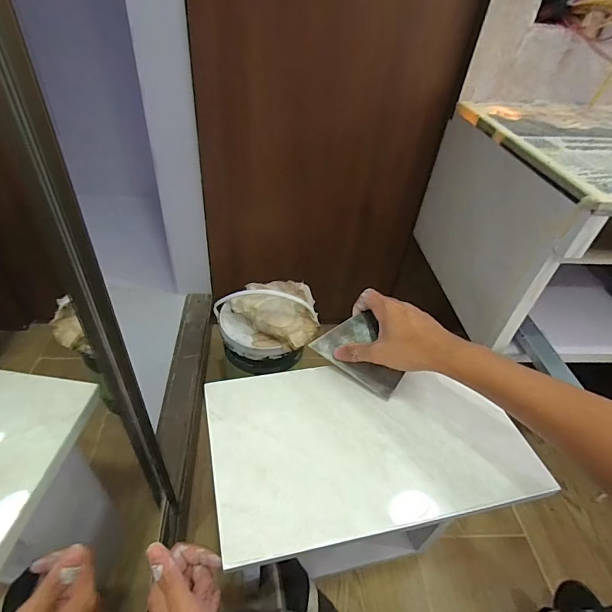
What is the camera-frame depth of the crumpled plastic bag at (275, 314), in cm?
74.4
